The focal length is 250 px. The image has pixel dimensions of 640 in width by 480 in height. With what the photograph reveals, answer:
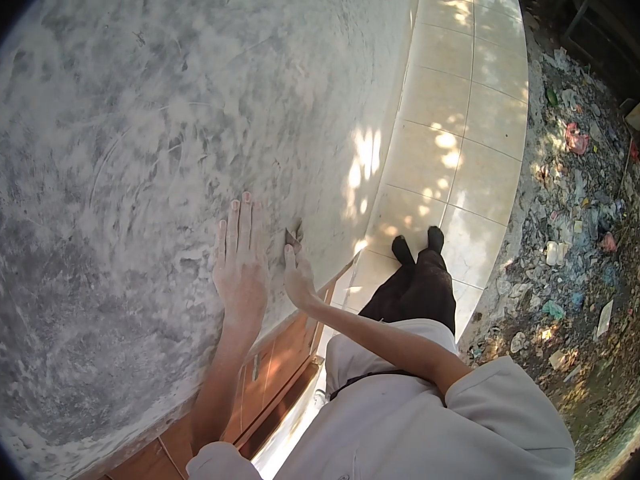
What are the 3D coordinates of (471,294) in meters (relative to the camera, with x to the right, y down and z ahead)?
(0.902, 0.319, 1.243)

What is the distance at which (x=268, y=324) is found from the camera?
553 mm

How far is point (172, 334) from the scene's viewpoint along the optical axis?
0.261m

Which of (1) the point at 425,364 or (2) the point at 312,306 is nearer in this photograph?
(1) the point at 425,364

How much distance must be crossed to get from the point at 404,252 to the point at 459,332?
66.7 cm

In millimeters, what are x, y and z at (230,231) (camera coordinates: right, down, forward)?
(-118, -12, 309)

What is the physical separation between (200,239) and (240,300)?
9.6cm

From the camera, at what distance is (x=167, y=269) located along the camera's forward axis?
0.772ft

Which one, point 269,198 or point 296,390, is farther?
point 296,390

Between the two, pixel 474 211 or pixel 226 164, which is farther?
pixel 474 211

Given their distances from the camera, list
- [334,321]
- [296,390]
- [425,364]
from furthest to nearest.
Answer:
[296,390], [334,321], [425,364]

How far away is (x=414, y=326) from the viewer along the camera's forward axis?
0.469 meters

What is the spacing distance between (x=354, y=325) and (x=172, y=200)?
0.334 metres

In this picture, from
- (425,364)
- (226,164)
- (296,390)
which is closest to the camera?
(226,164)

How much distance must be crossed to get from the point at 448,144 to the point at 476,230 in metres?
0.518

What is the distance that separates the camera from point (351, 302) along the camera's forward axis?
1.536 metres

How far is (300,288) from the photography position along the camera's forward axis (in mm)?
443

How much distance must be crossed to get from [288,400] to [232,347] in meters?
1.225

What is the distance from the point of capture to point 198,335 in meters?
0.316

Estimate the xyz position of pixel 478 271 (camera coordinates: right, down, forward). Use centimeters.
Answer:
(93.4, 18.2, 122.5)

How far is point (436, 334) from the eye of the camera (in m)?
0.441

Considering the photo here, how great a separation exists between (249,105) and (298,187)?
0.225 m

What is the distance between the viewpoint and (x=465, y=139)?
116.1cm
